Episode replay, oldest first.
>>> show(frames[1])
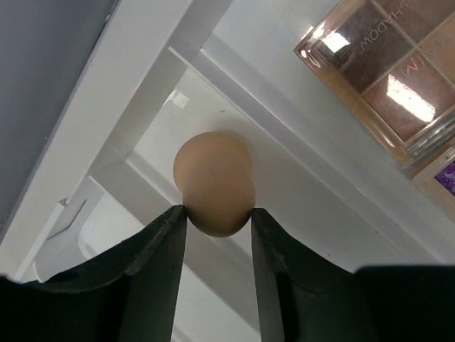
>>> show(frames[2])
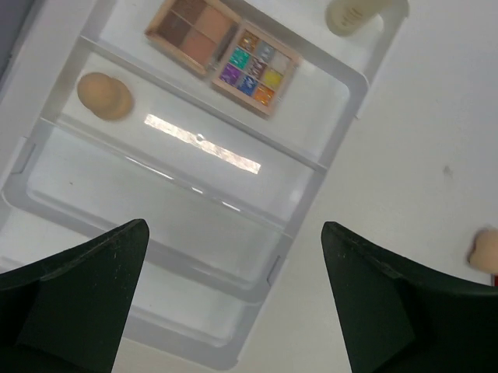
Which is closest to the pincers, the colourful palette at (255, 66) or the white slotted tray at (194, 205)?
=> the white slotted tray
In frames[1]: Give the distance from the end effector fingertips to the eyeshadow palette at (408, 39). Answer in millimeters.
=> 102 mm
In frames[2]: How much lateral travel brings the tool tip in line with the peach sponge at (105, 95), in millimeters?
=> left: 114 mm
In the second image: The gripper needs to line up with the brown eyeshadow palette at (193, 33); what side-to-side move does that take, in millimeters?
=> left: 46 mm
